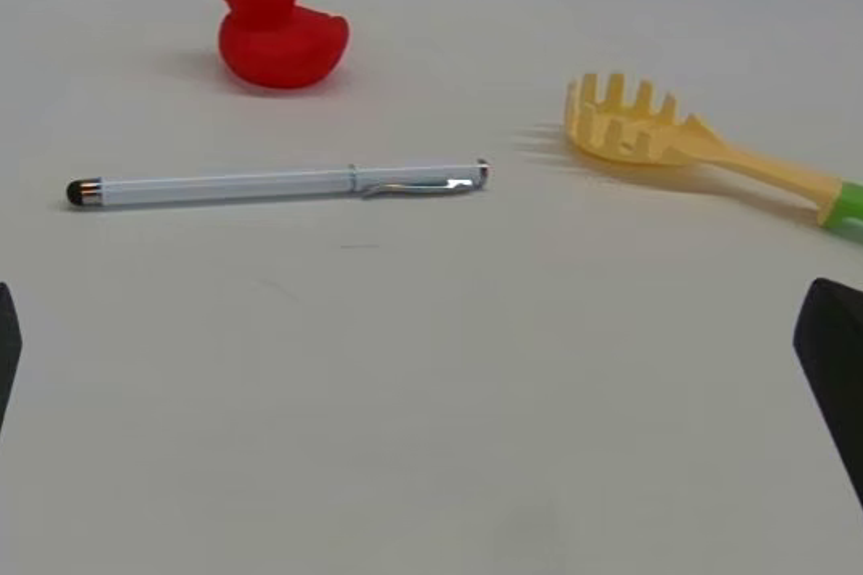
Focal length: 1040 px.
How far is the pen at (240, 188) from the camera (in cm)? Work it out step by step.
Physical size ≈ 14.0 cm
Opposite edges: (66, 196), (487, 178)
Size in the image = sqrt((487 - 66)^2 + (196 - 178)^2) = 421 px
Distance from the camera = focal length * physical size / size in the image = 1040 * 14.0 / 421 = 34.6 cm
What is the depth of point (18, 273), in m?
0.304
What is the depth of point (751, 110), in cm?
41.8
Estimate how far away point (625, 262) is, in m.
0.330
